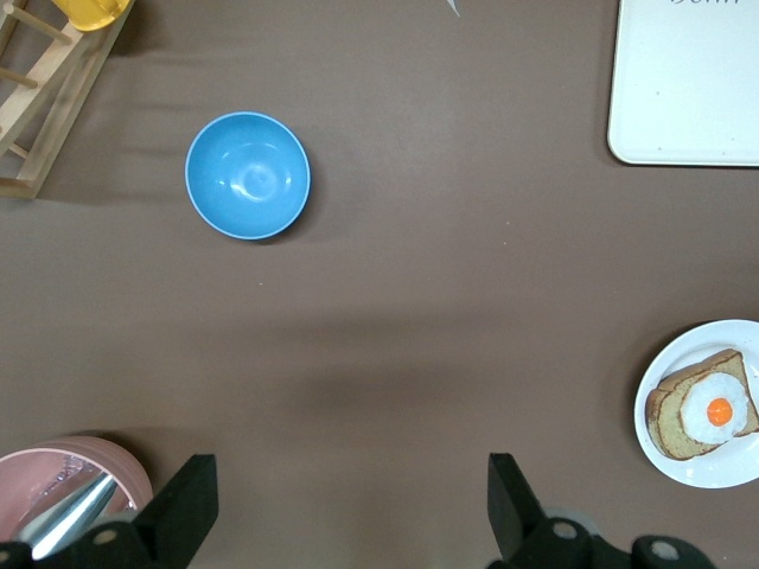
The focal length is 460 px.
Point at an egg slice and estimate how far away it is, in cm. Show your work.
Position in the image: (715, 406)
Endpoints: (714, 373), (714, 443)
Span in the image = 443 - 373 = 70 px
True span ~ 8.4 cm
Depth = focal length * true span / span in the image = 460 * 8.4 / 70 = 55.2 cm
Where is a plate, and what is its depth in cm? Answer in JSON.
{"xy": [731, 465], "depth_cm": 58.3}
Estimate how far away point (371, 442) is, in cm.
59.1
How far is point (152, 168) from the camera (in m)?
0.537
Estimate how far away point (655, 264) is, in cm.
56.3
